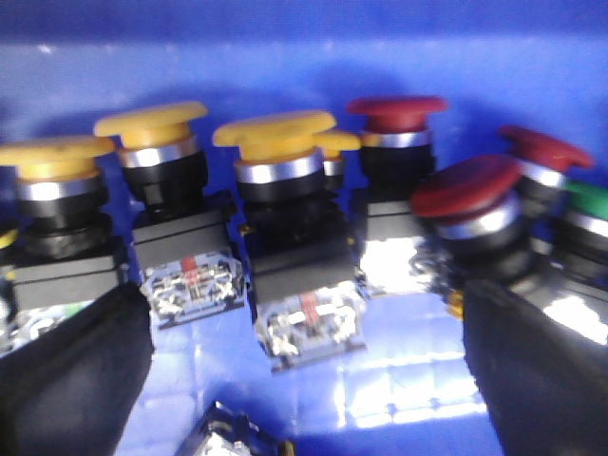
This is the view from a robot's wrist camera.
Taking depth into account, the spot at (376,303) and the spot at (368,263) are 1.6 inches apart.
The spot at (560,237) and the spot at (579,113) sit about 2.4 inches from each other.
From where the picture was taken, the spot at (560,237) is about 7.9 inches away.
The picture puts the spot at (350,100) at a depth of 7.8 inches.
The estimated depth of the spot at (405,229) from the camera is 7.1 inches.
